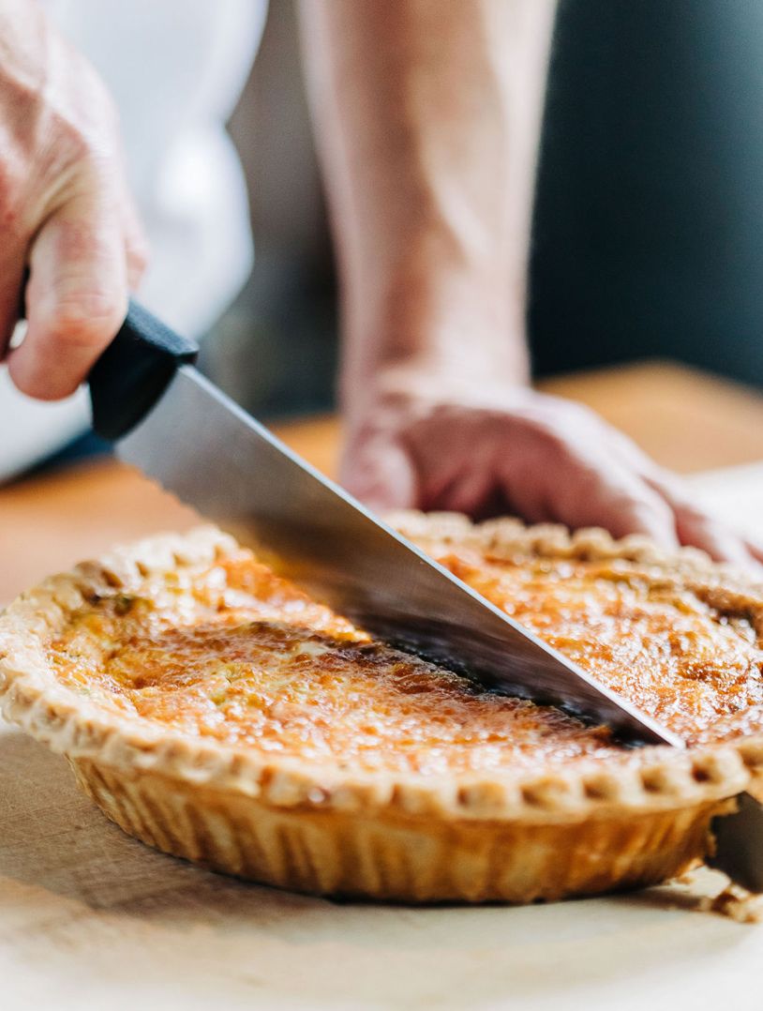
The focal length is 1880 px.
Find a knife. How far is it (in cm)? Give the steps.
Location: (322, 529)
Edges: (96, 363), (682, 743)
Span in pixels = sqrt((682 - 96)^2 + (743 - 363)^2) = 698 px
Actual span ≈ 21.0 cm
Depth = focal length * actual span / span in pixels = 1880 * 21.0 / 698 = 56.6 cm
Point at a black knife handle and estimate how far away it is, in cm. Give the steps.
Location: (134, 371)
Edges: (98, 434), (163, 324)
Span in pixels = sqrt((163 - 98)^2 + (434 - 324)^2) = 128 px
Actual span ≈ 3.9 cm
Depth = focal length * actual span / span in pixels = 1880 * 3.9 / 128 = 57.3 cm
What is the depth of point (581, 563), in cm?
62.5
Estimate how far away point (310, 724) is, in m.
0.503
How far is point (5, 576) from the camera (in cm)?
72.9
